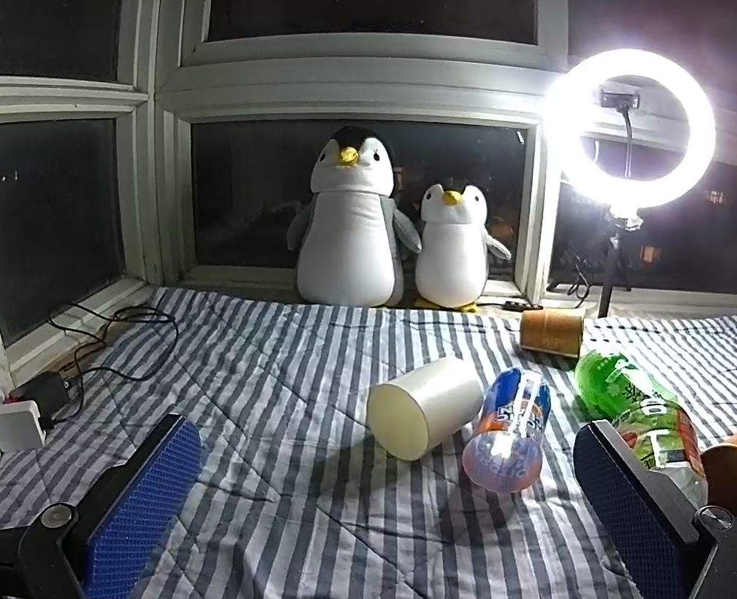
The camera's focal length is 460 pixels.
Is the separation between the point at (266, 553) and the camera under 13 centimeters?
No
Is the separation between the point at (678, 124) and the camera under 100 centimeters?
Yes
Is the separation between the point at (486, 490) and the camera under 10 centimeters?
No
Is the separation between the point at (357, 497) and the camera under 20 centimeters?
No
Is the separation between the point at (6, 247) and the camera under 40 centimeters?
No
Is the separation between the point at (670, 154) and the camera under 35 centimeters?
No
